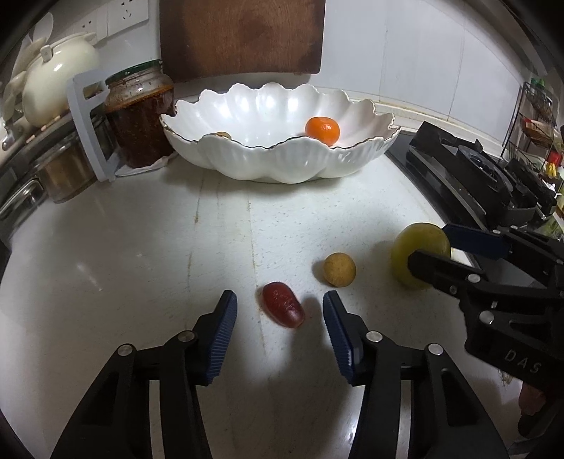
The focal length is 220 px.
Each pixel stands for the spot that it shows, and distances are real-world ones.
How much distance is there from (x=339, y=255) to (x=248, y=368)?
0.09 m

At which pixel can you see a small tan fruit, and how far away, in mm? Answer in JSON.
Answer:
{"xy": [339, 269], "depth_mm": 133}

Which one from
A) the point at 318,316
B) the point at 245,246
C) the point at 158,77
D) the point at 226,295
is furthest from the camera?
the point at 158,77

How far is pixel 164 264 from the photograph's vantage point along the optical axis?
15.3 centimetres

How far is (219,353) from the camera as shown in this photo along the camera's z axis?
3.04 inches

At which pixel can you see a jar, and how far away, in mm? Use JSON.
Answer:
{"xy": [139, 113], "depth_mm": 190}

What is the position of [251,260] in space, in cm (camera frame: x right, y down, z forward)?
(-2.0, 1.5, 15.8)

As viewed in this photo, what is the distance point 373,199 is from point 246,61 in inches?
11.56

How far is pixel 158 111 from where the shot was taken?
0.21 metres

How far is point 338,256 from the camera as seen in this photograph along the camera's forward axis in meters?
0.14

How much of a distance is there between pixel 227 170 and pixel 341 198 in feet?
0.36

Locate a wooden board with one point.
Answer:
(243, 35)

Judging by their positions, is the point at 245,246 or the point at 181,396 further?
the point at 245,246

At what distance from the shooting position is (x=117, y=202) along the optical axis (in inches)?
8.09

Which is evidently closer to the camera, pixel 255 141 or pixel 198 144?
pixel 198 144

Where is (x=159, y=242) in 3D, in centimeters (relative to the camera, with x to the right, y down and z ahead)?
(-10.4, 0.2, 16.8)

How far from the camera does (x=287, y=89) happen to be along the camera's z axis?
12.47 inches

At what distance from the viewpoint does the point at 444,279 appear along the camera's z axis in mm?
90

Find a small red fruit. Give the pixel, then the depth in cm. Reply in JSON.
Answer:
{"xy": [283, 309], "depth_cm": 12.0}

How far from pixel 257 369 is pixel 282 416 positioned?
0.03m

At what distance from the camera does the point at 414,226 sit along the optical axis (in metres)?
0.13
